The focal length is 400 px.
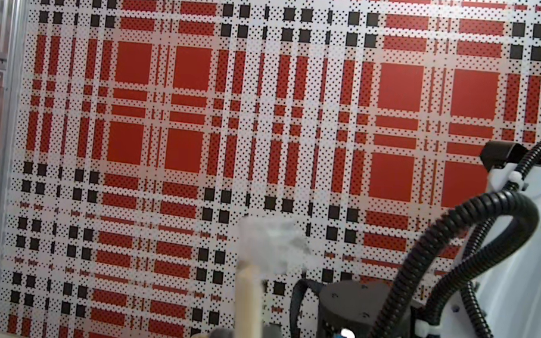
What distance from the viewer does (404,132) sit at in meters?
0.680

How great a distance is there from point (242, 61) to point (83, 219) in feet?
1.334

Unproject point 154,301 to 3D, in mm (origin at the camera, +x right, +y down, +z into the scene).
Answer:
(-214, 222, 746)

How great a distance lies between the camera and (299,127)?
69.4cm

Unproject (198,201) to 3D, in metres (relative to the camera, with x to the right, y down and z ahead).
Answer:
(-0.130, 0.052, 0.722)

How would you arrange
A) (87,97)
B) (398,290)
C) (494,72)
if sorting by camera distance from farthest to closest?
(87,97) → (494,72) → (398,290)

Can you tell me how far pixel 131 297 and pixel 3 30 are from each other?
0.525 m

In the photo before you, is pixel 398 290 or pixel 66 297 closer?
pixel 398 290

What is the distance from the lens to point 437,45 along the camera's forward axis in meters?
0.665

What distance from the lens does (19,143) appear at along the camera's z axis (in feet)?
2.441

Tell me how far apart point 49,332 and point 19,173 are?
289mm

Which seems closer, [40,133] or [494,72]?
[494,72]

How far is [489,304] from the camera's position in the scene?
34.2 centimetres

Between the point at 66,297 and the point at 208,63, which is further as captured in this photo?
the point at 66,297

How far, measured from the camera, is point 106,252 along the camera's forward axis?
74.6 centimetres

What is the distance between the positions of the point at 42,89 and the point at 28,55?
7.0 centimetres

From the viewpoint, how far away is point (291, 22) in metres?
0.681

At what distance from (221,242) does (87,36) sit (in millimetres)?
436

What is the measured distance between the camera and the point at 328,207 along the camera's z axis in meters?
0.702

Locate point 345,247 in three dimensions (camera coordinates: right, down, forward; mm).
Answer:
(123, 119, 706)

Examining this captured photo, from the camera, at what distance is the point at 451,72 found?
0.667 meters

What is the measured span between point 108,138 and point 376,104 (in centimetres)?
48.3

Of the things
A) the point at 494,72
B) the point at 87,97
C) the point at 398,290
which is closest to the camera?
the point at 398,290
